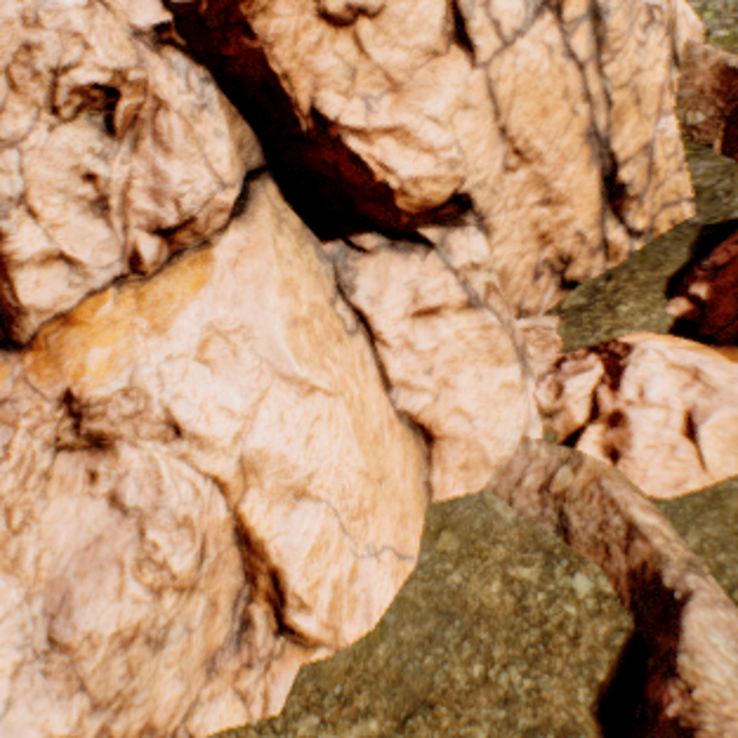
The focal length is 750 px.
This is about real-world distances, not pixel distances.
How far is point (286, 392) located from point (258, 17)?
958 centimetres

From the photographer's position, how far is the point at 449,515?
70.8 feet

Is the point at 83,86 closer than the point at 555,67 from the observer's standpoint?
Yes

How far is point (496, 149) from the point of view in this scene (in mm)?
21815

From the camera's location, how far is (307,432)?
19136mm

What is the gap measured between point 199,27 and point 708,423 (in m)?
17.6

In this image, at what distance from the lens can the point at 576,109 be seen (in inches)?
917

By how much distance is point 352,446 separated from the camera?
65.4ft

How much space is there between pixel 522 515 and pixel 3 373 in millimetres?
14141

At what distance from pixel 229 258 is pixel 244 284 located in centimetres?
87

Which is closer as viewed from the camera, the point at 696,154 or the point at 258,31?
the point at 258,31

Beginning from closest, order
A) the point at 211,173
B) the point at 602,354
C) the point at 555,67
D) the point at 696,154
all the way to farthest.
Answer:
the point at 211,173, the point at 555,67, the point at 602,354, the point at 696,154

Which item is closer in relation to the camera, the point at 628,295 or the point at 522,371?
the point at 522,371

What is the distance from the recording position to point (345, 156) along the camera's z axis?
20.2m

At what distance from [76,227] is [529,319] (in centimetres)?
1529

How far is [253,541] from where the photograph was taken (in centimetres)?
1851

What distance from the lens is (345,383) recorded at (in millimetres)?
20886

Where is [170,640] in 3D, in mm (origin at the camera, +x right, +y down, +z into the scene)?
(-4250, 5554, 17145)

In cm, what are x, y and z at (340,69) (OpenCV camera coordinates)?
(-77, -823, 1953)

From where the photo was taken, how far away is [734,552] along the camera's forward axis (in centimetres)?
1958

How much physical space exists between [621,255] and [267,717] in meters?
19.6

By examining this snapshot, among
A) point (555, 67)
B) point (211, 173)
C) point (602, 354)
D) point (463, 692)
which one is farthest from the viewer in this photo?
point (602, 354)

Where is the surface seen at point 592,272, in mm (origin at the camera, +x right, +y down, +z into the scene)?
(8237, -3747, 28191)
